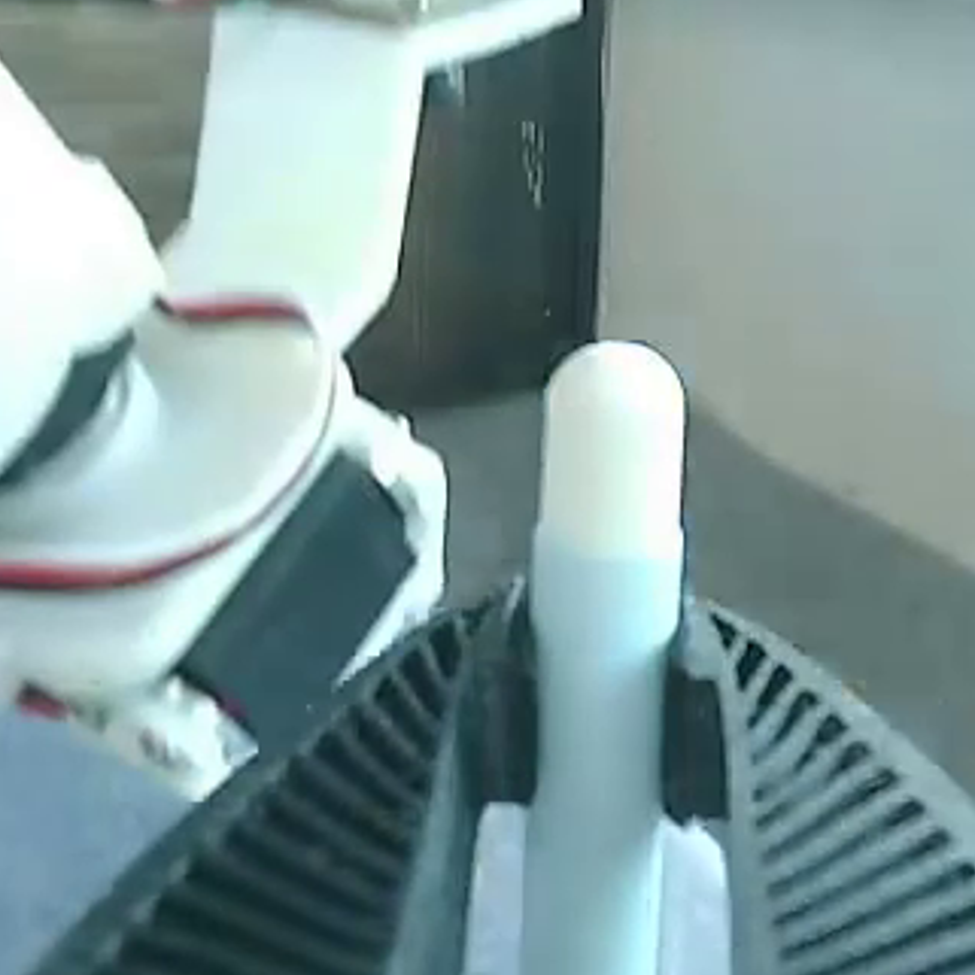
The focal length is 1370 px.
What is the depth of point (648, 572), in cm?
12.0
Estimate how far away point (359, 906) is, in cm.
8.9
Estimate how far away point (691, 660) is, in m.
0.118
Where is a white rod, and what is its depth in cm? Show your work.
Position in the image: (618, 411)
Edge pixels: (540, 717), (661, 720)
Size in the image = √((661 - 540)² + (720 - 717)²) = 121 px
Real size ≈ 1.1 cm
Distance from the camera = focal length · real size / size in the image = 1370 · 1.1 / 121 = 12.5 cm
